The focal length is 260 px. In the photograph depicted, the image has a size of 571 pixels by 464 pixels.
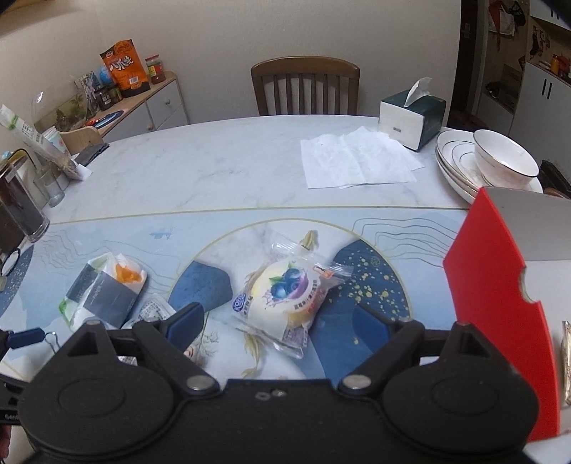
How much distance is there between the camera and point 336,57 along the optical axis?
910mm

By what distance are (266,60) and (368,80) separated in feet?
1.49

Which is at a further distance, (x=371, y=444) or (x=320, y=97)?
(x=320, y=97)

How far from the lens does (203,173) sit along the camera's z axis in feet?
1.38

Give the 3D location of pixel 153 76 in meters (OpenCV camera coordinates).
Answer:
(-0.558, -0.744, 0.913)

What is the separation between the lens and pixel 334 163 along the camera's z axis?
39.5 centimetres

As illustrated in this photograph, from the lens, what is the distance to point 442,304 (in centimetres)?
23.1

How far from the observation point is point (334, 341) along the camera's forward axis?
0.22 m

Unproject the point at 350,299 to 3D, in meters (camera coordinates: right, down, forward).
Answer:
(0.069, 0.054, 0.249)

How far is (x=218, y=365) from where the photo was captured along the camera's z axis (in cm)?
21.8

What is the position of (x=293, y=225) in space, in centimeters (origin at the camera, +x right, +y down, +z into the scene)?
(1.7, -2.3, 32.1)

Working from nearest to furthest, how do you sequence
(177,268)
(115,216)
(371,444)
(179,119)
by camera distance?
(371,444) → (177,268) → (115,216) → (179,119)

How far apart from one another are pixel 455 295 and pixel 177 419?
10.69 inches

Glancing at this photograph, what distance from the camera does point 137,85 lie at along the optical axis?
844 mm

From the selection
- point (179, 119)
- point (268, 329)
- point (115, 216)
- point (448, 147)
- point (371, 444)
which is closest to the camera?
point (371, 444)

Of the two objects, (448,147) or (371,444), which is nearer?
(371,444)

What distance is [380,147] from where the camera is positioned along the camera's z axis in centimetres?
41.1

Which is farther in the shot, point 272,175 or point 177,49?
point 177,49

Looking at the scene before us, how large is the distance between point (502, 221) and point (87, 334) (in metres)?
0.26

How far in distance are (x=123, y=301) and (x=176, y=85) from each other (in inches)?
45.02

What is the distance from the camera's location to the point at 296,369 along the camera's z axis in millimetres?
211

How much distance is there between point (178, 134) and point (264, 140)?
8.96 inches

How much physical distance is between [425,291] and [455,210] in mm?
152
